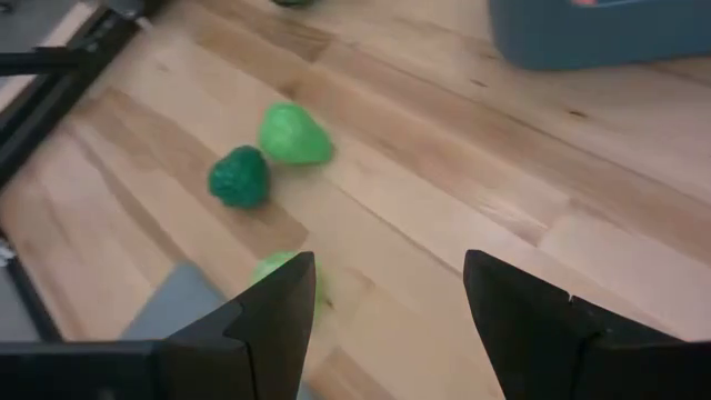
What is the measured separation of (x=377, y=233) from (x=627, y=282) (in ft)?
0.544

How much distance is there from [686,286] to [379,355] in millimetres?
193

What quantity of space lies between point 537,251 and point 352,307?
13.6 centimetres

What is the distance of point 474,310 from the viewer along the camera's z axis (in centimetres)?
9.8

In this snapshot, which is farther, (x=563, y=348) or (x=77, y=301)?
(x=77, y=301)

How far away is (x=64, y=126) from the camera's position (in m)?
0.468

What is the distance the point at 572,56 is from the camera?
249 millimetres

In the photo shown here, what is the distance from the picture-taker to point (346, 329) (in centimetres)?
26.6

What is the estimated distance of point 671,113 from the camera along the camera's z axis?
24.4 cm

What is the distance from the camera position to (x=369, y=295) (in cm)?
26.9

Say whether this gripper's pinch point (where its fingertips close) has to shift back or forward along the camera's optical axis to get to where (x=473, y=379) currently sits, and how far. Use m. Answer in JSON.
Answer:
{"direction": "forward", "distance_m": 0.121}

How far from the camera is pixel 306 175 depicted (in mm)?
323

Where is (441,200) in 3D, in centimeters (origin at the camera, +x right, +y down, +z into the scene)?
(6.5, -0.1, 27.6)

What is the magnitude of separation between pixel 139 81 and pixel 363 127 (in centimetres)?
31.8

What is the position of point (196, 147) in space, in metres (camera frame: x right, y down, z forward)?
(-0.169, -0.058, 0.378)

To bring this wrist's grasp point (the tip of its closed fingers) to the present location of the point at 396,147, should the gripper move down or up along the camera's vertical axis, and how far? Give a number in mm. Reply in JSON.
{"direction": "up", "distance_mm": 65}

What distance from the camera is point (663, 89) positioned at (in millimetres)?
251

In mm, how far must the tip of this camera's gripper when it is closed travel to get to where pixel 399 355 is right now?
166

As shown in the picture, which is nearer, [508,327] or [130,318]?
[508,327]

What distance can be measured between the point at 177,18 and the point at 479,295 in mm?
530

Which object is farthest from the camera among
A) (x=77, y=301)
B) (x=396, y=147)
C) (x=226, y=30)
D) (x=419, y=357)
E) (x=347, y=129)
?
(x=226, y=30)

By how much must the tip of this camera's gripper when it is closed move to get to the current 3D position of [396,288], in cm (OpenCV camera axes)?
(1.8, 4.5, 15.6)

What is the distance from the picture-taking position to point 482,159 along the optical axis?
27.6cm

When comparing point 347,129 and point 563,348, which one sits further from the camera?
point 347,129

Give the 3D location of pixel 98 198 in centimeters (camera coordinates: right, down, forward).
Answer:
(-29.0, -0.4, 40.1)

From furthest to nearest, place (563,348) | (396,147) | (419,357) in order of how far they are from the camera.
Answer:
(396,147), (419,357), (563,348)
